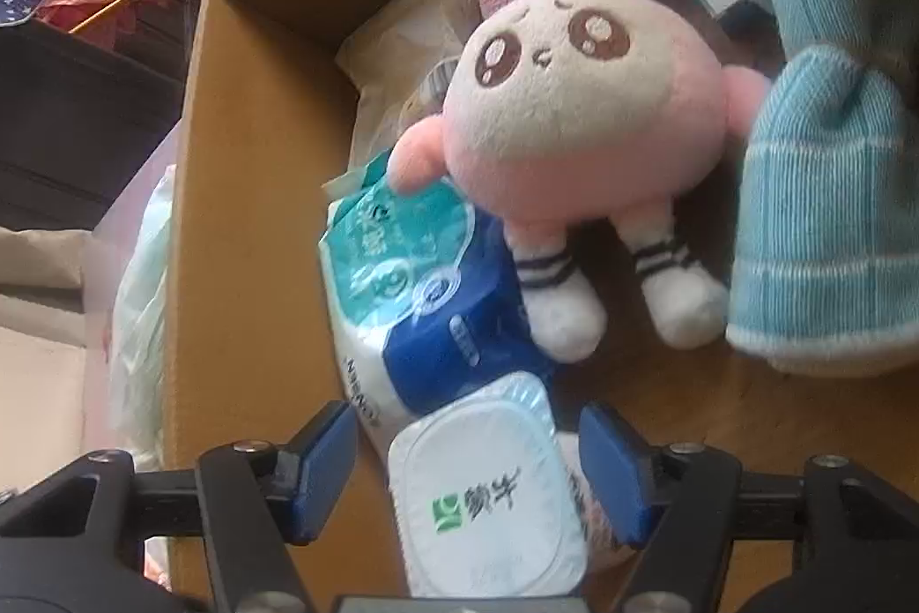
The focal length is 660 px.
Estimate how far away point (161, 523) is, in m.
0.085
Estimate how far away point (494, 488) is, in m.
0.167
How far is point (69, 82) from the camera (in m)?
0.846
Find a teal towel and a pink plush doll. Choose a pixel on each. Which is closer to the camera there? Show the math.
Teal towel: pixel (857, 270), depth ≈ 14.3 cm
Pink plush doll: pixel (588, 103), depth ≈ 18.5 cm
Comparison: 14.3 < 18.5
Closer to the camera: teal towel
